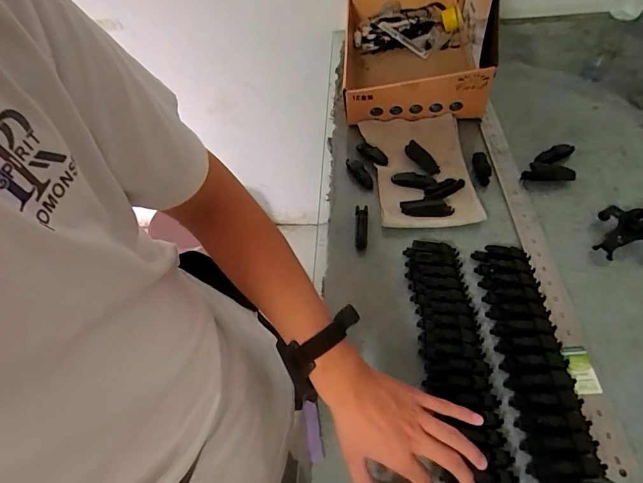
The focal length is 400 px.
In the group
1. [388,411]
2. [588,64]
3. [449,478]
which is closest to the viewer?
[388,411]

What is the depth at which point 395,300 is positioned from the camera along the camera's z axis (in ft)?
1.99

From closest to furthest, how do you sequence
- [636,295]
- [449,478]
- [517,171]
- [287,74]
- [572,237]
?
[449,478] → [636,295] → [572,237] → [517,171] → [287,74]

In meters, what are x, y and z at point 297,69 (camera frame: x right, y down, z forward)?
(-0.075, -0.545, 1.274)

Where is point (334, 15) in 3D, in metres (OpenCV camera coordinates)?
(0.036, -0.618, 1.102)

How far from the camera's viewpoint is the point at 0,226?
0.19m

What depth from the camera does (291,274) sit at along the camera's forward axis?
416 mm

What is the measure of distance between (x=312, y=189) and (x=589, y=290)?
41.27 inches

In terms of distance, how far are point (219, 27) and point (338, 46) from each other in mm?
390

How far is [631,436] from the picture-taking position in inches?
18.72

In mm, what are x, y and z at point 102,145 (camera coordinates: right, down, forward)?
(-148, -65, 272)

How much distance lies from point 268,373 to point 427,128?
580mm

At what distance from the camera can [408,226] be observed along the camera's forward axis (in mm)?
679

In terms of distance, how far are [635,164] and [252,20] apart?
1048 millimetres

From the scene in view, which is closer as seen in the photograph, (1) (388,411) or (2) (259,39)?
(1) (388,411)

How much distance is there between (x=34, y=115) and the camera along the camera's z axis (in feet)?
0.70

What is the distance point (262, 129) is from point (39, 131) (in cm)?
126.7

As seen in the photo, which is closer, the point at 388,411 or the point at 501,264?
the point at 388,411

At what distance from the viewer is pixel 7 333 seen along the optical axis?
0.664ft

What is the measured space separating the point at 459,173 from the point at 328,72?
652 millimetres

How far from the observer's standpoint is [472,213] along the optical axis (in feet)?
2.21

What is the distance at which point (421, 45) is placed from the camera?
1042 mm

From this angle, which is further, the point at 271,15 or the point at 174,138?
the point at 271,15
